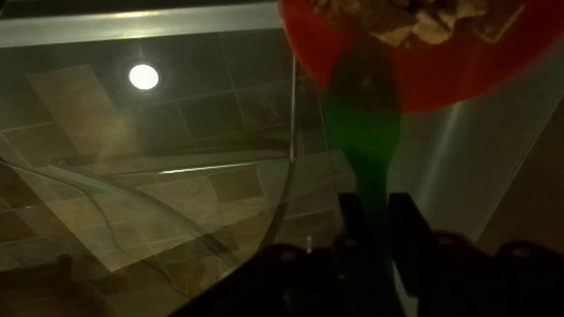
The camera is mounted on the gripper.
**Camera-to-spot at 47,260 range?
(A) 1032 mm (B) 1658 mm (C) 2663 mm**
B

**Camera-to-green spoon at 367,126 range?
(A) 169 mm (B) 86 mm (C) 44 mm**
A

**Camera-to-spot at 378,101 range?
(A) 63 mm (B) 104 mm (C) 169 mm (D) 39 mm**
C

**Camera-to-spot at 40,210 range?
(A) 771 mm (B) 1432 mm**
B

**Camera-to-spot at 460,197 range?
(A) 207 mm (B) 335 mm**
B

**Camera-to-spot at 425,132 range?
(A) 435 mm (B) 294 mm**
B

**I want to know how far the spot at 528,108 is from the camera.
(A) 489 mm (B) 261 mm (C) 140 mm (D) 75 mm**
B

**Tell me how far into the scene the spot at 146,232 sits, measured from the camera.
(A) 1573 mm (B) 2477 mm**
A

